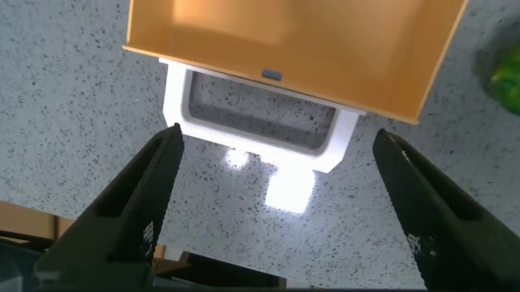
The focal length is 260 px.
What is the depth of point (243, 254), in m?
0.276
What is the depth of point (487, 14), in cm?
19.8
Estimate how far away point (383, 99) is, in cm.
21.7
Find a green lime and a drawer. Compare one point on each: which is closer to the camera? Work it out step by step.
Green lime: at (503, 69), depth ≈ 17.9 cm
Drawer: at (309, 40), depth ≈ 21.5 cm
Comparison: 17.9 < 21.5
Closer: green lime
